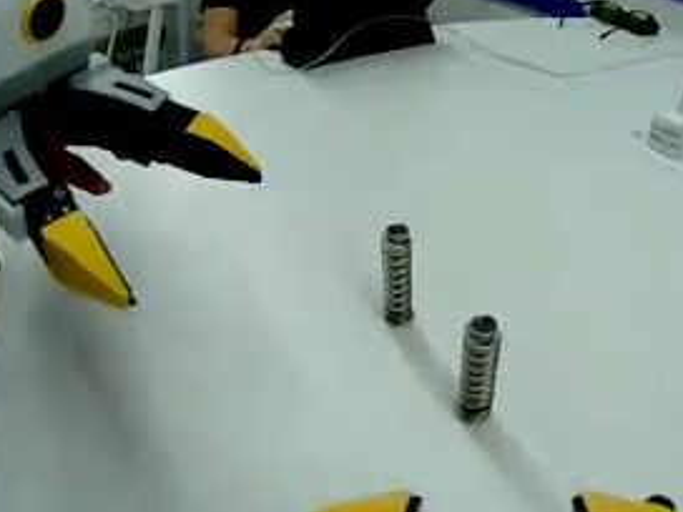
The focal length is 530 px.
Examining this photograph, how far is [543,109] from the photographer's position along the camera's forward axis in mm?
522

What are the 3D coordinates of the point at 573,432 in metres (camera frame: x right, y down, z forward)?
(0.102, 0.082, 0.214)

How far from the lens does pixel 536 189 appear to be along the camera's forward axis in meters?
0.388

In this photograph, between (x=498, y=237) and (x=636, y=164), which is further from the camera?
(x=636, y=164)

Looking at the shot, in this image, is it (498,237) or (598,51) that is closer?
(498,237)

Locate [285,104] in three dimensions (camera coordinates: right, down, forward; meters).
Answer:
(-0.067, -0.161, 0.557)

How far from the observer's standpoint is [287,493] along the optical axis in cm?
20.9

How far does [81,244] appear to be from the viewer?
0.659ft

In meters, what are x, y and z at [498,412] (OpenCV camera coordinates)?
(0.070, 0.074, 0.230)

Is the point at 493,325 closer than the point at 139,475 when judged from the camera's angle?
Yes

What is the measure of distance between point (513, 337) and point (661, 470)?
4.15 inches

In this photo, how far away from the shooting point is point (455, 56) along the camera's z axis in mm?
683

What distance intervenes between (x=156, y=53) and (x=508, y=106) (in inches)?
69.76

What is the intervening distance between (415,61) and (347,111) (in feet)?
0.648

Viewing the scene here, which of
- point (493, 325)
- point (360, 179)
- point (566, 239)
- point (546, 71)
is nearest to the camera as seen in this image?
point (493, 325)

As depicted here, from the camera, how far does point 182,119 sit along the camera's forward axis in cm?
26.4

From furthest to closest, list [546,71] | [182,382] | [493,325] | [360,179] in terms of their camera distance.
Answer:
[546,71], [360,179], [182,382], [493,325]

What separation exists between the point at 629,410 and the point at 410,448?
0.107 meters

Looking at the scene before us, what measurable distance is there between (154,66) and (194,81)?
146.7 centimetres

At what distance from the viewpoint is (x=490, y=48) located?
0.710m

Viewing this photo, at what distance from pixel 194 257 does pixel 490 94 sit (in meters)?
0.384

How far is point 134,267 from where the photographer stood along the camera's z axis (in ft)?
1.126

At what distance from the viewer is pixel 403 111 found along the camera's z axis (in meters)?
0.521
